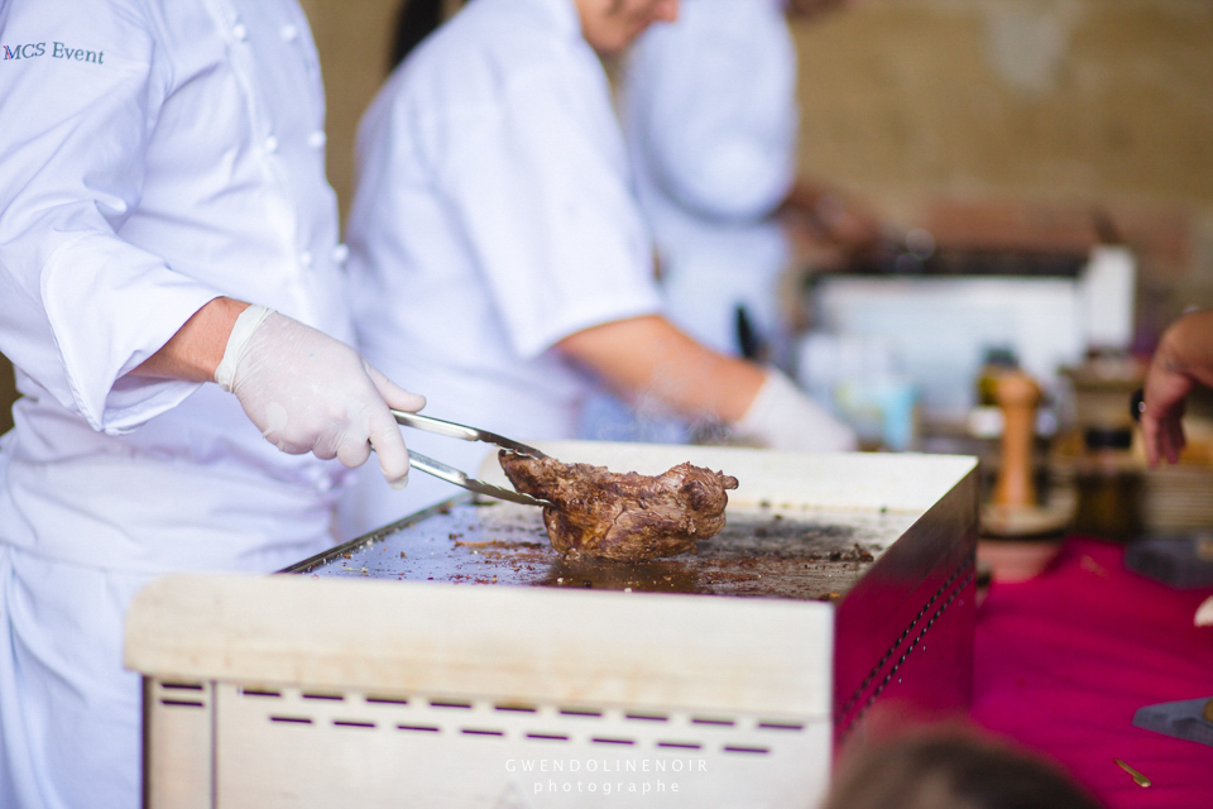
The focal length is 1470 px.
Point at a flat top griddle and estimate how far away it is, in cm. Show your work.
Position in the image: (708, 571)
Edge pixels: (283, 571), (905, 531)
Apparent size = sqrt((905 - 283)**2 + (571 - 531)**2) = 623 px
True size ~ 51.3 cm
Distance from the camera = focal length * true size / apparent size = 1470 * 51.3 / 623 = 121.0 cm
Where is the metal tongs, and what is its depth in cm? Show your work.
Position in the image: (456, 473)
Edge pixels: (392, 413), (551, 503)
Apparent size = sqrt((551 - 392)**2 + (503 - 413)**2) = 183 px
True size ~ 14.8 cm
Distance from the camera = focal length * true size / apparent size = 1470 * 14.8 / 183 = 118.9 cm
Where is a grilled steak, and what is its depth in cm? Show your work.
Position in the image: (622, 506)
Edge pixels: (516, 488), (723, 518)
Apparent size = sqrt((723 - 516)**2 + (518 - 488)**2) = 209 px
True size ~ 17.2 cm
Distance from the camera = focal length * true size / apparent size = 1470 * 17.2 / 209 = 121.0 cm
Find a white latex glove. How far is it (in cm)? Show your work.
Position in the image: (313, 392)
Edge pixels: (228, 339), (407, 455)
Apparent size = sqrt((407 - 228)**2 + (455 - 339)**2) = 213 px
True size ~ 16.3 cm
Distance from the camera = focal length * true size / apparent size = 1470 * 16.3 / 213 = 112.5 cm
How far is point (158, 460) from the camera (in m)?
1.314
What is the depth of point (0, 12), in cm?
120.8
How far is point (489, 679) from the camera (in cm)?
91.4
